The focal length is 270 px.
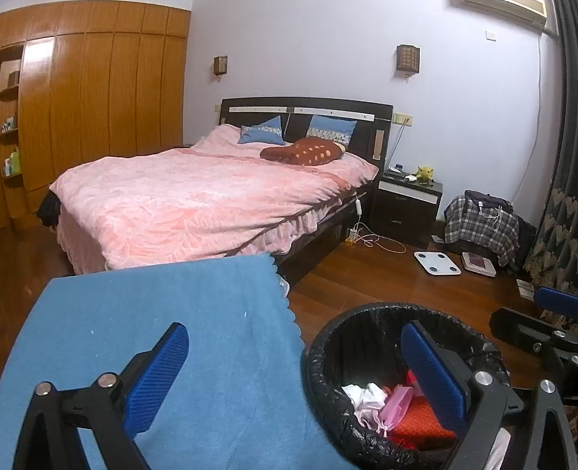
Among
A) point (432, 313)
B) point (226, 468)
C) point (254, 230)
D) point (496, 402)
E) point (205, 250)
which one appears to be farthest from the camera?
point (254, 230)

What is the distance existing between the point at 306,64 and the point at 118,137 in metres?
2.29

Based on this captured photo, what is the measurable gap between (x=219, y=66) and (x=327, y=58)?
4.404 feet

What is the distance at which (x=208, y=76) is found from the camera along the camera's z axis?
2.82 metres

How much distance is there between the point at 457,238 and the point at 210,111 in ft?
9.96

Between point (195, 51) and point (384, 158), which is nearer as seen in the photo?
point (384, 158)

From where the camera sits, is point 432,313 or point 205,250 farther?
point 205,250

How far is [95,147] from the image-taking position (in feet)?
7.69

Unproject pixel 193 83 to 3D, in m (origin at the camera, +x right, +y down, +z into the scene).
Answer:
(-1.283, -2.046, 2.986)

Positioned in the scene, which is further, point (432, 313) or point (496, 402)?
point (432, 313)

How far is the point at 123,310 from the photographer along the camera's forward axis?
42.7cm

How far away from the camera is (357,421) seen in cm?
24.0

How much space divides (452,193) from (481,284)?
31.61 inches

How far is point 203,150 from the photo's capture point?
2209mm

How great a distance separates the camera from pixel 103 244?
640 millimetres

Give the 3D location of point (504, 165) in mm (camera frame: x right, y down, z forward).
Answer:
(1706, -578, 1535)

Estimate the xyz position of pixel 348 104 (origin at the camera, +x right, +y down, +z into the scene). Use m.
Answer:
(0.515, -1.151, 2.079)

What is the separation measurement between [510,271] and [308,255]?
1.64m

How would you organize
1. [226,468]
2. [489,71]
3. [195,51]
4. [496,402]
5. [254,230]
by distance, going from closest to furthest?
[496,402], [226,468], [254,230], [489,71], [195,51]

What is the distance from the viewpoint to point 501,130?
146.5 centimetres

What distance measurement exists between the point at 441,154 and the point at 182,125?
3.26 meters

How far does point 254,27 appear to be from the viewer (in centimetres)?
227.4

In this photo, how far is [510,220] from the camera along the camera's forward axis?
4.814 feet
